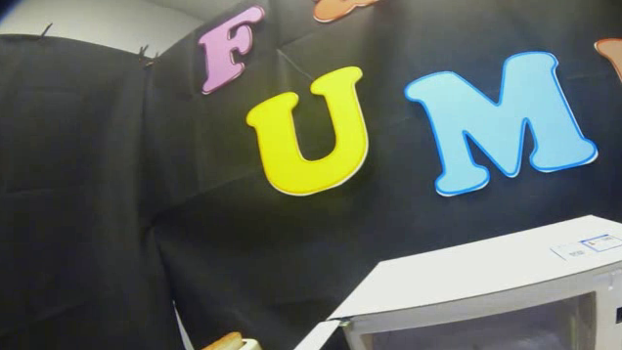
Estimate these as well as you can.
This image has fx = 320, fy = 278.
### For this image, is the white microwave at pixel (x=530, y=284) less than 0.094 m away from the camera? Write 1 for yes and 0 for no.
0

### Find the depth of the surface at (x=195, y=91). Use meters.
approx. 0.985 m

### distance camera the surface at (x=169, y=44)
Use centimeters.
approx. 112.8 cm

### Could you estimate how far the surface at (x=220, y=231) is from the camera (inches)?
approx. 33.6 in

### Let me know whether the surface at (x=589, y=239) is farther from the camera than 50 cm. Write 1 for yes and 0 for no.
0

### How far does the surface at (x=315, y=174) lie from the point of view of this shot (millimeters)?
approx. 748 mm

